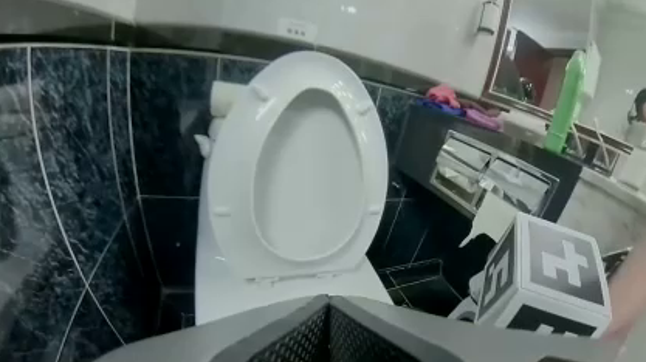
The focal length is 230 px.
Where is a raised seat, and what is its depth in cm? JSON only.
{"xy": [298, 158], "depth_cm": 45.5}
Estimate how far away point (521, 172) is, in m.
0.41
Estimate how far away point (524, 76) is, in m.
0.76
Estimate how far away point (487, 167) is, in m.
0.48
